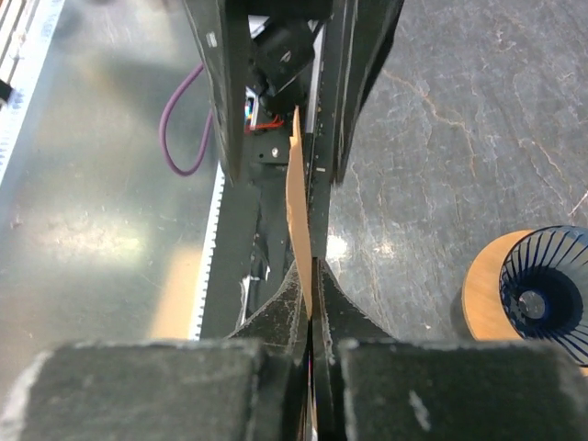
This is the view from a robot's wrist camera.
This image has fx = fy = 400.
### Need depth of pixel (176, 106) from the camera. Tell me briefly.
Maybe 603 millimetres.

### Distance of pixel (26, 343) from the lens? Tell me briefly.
That's 525 millimetres.

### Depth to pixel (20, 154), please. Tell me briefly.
It's about 625 millimetres away.

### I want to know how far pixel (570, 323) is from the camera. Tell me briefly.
Estimated at 292 millimetres.

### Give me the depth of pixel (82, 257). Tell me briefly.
Around 549 millimetres.

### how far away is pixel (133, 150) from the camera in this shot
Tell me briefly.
I'd say 590 millimetres.

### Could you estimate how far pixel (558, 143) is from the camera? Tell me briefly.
Around 482 millimetres.

